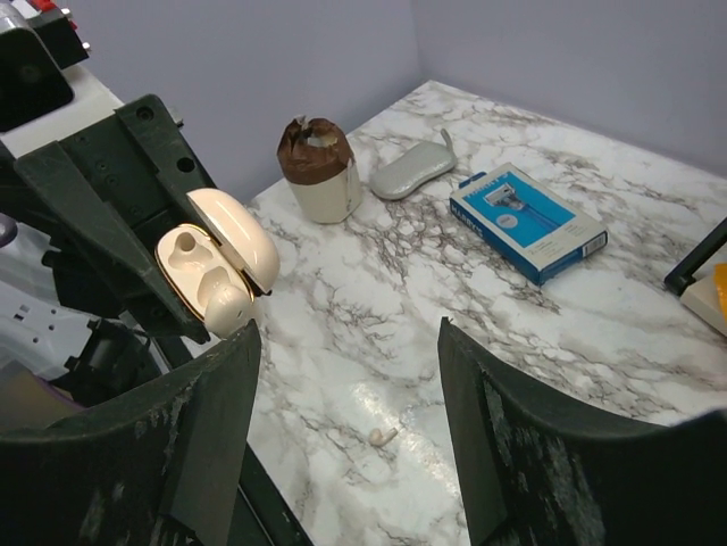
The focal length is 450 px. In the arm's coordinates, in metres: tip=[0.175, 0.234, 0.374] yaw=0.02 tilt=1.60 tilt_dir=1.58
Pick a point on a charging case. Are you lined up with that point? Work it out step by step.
Charging case: at (216, 278)
Where the gripper would land, going straight down: below the picture
Offset right in the picture ≈ -0.049 m
Offset up in the picture ≈ 0.028 m
Picture right, in the arm's axes = (cos(yaw), sin(yaw)) = (cos(0.02), sin(0.02)) = (1.000, 0.020)
Picture up, in the arm's axes = (-sin(yaw), cos(yaw)) = (-0.020, 1.000)
Move = offset right · picture right + offset up · picture up = -0.049 · (1.000, 0.020) + 0.028 · (-0.020, 1.000) = (-0.050, 0.027) m
New position = tip + move = (0.175, 0.234) + (-0.050, 0.027) = (0.125, 0.261) m
Distance to move = √((-0.050)² + 0.027²) = 0.057 m
Lined up (within 0.02 m)? 0.057 ≥ 0.02, so no
